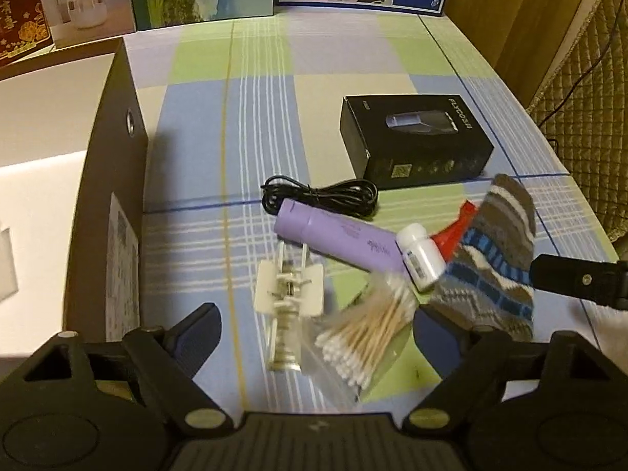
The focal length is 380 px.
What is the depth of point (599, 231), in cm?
33.9
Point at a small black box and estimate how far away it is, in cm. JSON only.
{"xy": [400, 140], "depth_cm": 31.3}
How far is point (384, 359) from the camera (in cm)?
23.9
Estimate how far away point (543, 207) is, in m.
0.349
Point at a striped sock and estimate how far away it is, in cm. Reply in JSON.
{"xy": [482, 288], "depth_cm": 24.8}
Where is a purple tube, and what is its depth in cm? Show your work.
Pixel: (366, 246)
Edges: (279, 214), (402, 259)
Size in pixels = √((402 - 279)² + (259 - 214)²) = 131 px
Physical size ≈ 10.0 cm
Distance from the camera = focal length × physical size / size in pixels = 380 × 10.0 / 131 = 29.0 cm
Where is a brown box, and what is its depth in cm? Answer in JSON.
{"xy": [41, 142], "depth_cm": 29.7}
